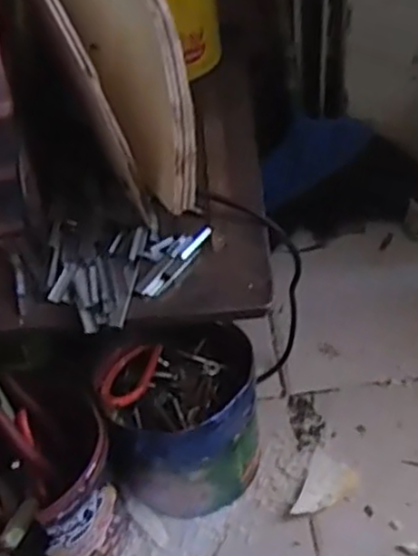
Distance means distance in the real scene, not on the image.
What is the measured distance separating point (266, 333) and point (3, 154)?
0.38m

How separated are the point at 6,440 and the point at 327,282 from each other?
45.1 centimetres

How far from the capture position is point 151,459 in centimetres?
64.1

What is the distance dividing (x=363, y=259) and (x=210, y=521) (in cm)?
41.6

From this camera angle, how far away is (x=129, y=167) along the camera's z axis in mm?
558

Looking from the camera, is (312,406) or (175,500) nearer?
(175,500)

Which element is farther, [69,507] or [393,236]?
[393,236]

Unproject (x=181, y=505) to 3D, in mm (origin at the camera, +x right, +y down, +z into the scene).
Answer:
(-26, 220, 658)

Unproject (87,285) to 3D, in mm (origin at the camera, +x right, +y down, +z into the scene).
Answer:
(-99, 7, 573)

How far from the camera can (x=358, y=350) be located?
806 millimetres

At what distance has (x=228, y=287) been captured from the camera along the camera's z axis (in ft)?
1.89

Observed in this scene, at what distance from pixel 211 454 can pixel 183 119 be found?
11.36 inches

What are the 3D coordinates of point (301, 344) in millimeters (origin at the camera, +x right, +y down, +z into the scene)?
(110, 80, 811)

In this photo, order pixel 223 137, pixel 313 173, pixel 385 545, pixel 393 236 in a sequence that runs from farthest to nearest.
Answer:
1. pixel 393 236
2. pixel 313 173
3. pixel 223 137
4. pixel 385 545

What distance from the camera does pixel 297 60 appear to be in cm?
84.9

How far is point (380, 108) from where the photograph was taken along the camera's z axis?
0.90 m

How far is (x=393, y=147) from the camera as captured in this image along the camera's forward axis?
0.94 m

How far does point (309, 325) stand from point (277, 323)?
0.140 feet

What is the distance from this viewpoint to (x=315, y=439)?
2.385ft

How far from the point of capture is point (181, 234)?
0.62 metres

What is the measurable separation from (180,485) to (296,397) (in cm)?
19.0

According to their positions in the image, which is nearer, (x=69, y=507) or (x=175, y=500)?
(x=69, y=507)

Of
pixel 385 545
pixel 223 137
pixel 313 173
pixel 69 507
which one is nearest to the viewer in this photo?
pixel 69 507
